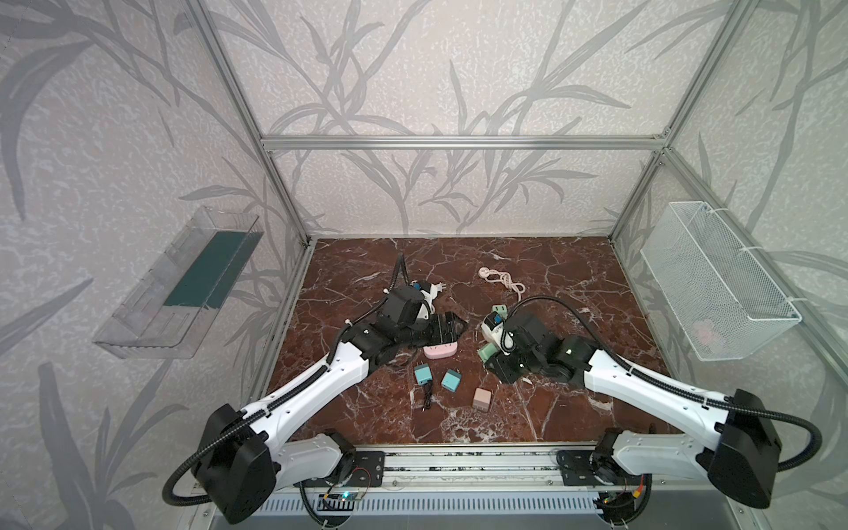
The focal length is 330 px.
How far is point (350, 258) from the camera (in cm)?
117.9
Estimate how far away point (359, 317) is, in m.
0.617
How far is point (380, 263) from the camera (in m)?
1.166
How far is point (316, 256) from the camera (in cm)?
118.8
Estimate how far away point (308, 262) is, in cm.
118.0
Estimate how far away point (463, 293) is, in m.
1.083
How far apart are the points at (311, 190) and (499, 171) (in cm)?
64.3
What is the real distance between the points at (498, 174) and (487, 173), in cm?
3.9
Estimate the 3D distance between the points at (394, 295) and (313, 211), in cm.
75.0
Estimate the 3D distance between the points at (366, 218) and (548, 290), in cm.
70.3
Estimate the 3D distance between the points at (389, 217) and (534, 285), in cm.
58.4
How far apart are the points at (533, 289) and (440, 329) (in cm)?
51.4
